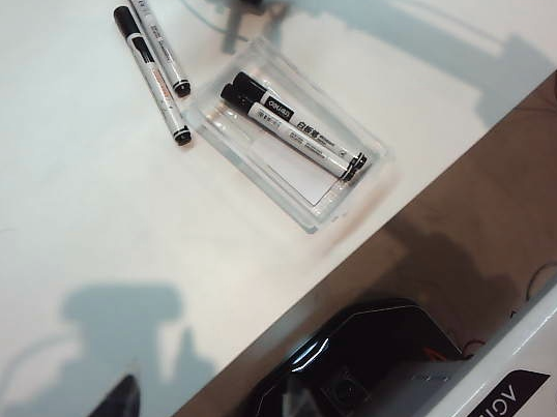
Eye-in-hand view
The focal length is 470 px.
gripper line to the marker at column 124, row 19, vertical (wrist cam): Up by 1.9 centimetres.
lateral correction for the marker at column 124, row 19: Left by 11.8 centimetres.
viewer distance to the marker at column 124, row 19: 44.3 centimetres.
